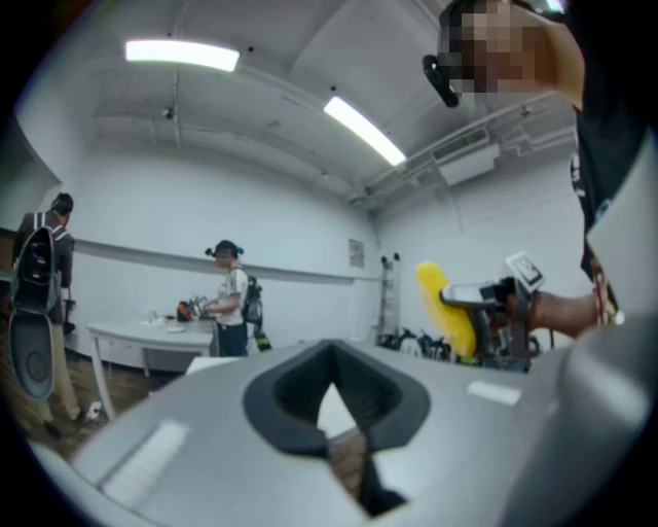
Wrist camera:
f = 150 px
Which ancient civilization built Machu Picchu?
The Inca

i need the depth for point (252, 171)
roughly 2.04 metres

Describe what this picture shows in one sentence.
A fisheye view of a white-walled room where several people wearing headgear stand near tables, one of them close to the camera with a yellow object by their hand.

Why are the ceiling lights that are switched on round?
The ceiling lights are not round; they are long and rectangular.

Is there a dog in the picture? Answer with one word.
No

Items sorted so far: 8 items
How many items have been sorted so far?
8 items

